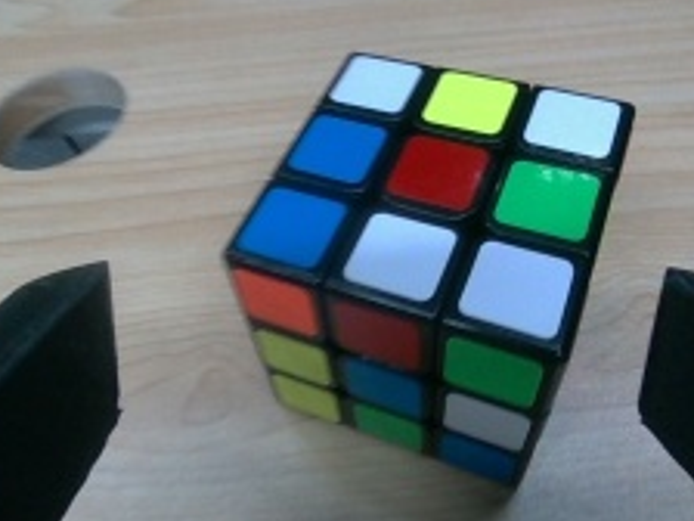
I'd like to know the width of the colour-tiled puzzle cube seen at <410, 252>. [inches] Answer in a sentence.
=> The width across the colour-tiled puzzle cube seen at <410, 252> works out to 2.2 inches.
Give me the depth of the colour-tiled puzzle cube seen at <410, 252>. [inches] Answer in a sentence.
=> The depth at the colour-tiled puzzle cube seen at <410, 252> is 4.2 inches.
